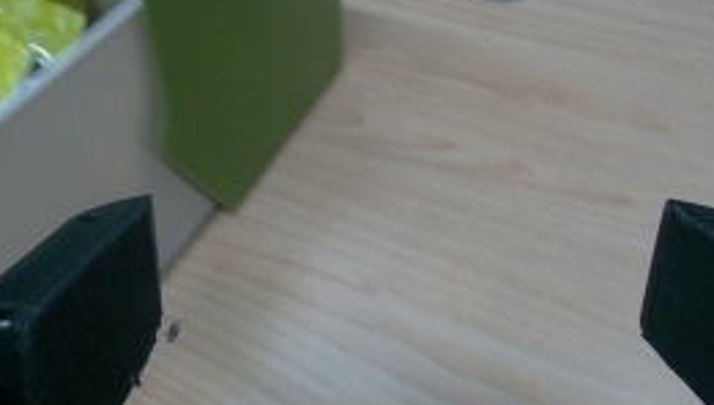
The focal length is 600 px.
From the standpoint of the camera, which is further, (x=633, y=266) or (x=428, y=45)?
(x=428, y=45)

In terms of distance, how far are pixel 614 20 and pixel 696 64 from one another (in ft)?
0.186

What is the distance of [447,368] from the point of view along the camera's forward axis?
22.2cm

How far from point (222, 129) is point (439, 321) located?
0.115 meters

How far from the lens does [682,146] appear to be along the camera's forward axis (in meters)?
0.299

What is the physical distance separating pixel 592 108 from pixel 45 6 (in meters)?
0.271

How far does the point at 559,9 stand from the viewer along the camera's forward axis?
15.02 inches

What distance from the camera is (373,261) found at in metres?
0.253

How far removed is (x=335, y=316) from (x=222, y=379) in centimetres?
4.9

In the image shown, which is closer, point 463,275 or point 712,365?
point 712,365

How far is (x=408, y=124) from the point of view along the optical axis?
0.310 m

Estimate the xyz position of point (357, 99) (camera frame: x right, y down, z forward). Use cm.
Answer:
(0.0, -5.6, 32.3)

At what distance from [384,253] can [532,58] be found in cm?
16.5

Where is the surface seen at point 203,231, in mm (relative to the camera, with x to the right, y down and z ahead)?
(-68, 13, 263)

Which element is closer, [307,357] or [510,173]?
[307,357]

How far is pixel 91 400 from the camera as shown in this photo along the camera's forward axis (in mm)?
71

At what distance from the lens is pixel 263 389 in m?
0.216

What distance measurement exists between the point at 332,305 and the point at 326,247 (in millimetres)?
29

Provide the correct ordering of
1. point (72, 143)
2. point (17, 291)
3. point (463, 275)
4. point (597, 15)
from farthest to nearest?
point (597, 15), point (463, 275), point (72, 143), point (17, 291)

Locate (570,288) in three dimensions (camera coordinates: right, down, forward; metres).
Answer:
(0.087, 0.035, 0.245)

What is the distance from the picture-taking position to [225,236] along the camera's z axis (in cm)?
26.2

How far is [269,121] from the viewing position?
27.3 cm

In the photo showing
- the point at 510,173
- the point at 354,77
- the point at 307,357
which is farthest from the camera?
the point at 354,77
